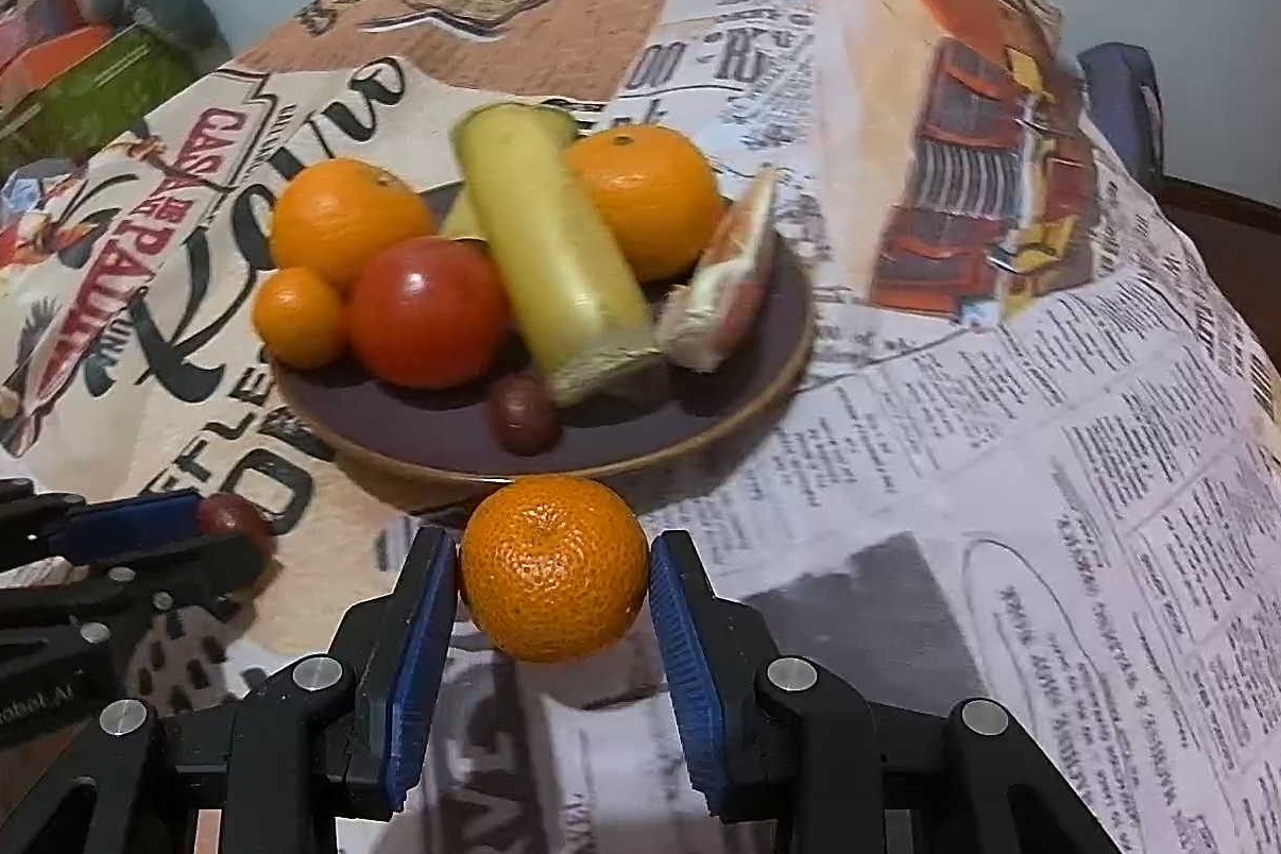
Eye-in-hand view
**Question:** Rebuilding this photo as paper cutout layers, should the small orange fruit at (551,552) be placed in front of the red tomato at (427,308)?
**Answer:** yes

**Question:** If a function returns true when its first argument is nearer the camera, does `check(the red tomato at (427,308), the small orange fruit at (551,552))` return true?
**Answer:** no

